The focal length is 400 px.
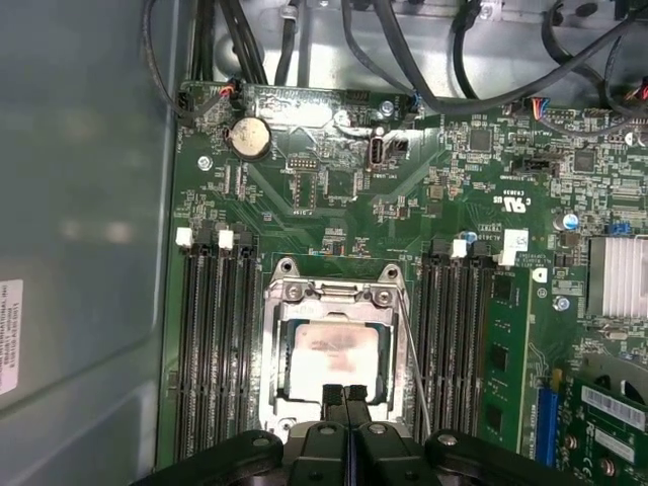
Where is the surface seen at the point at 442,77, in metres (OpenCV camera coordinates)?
(0.070, -0.097, 0.229)

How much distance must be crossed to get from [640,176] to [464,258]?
4.39 inches

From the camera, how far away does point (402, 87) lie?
22.2cm

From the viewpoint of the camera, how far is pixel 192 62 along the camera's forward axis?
0.737 ft

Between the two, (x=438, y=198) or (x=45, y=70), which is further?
(x=438, y=198)

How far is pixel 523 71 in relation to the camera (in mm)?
230

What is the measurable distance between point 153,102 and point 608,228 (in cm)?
24.3

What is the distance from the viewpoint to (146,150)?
7.21 inches

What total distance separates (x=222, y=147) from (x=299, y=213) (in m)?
0.054

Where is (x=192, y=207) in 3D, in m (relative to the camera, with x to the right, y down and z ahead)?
(-0.068, -0.021, 0.211)

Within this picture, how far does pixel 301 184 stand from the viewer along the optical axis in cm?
21.3

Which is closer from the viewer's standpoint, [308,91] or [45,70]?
[45,70]

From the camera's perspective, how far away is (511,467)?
0.312 ft

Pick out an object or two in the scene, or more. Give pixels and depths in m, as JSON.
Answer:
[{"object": "cpu cover", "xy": [335, 296], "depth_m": 0.207}]

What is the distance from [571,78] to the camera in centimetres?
22.9

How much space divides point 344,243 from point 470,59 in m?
0.130

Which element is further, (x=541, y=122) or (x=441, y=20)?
(x=441, y=20)

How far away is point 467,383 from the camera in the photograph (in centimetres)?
21.0
